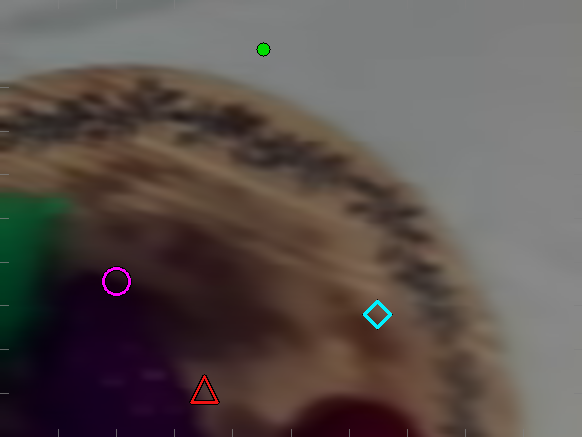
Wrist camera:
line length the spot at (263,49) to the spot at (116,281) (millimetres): 118
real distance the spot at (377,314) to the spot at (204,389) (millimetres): 74
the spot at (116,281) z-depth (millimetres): 384
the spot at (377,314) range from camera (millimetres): 389
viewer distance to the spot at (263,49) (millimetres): 423
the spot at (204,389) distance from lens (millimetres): 375
